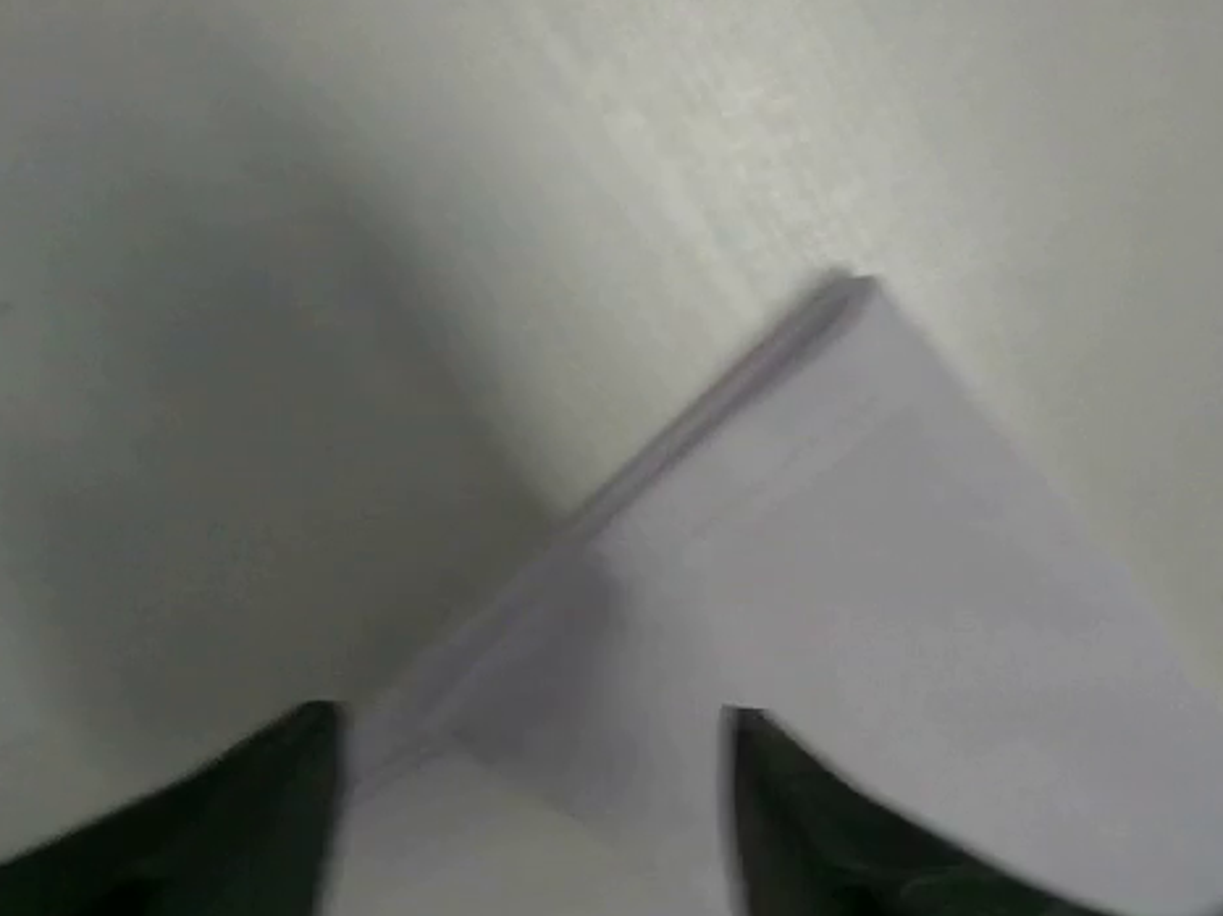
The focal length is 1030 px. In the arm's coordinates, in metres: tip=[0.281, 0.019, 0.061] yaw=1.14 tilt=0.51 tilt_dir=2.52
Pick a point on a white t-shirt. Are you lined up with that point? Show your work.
White t-shirt: at (901, 578)
Spot straight below the gripper: (512, 602)
Gap right in the image ~ 0.075 m
Gap up in the image ~ 0.004 m
Image right, in the arm's axes = (cos(yaw), sin(yaw)) = (cos(1.14), sin(1.14)) = (0.418, 0.909)
Image up, in the arm's axes = (-sin(yaw), cos(yaw)) = (-0.909, 0.418)
Move = gap right * image right + gap up * image up = 0.075 * (0.418, 0.909) + 0.004 * (-0.909, 0.418) = (0.028, 0.070) m
Goal = tip + move = (0.281, 0.019) + (0.028, 0.070) = (0.309, 0.089) m
Distance to move = sqrt(0.028**2 + 0.070**2) = 0.075 m
Lined up (within 0.02 m)? 0.075 >= 0.02, so no
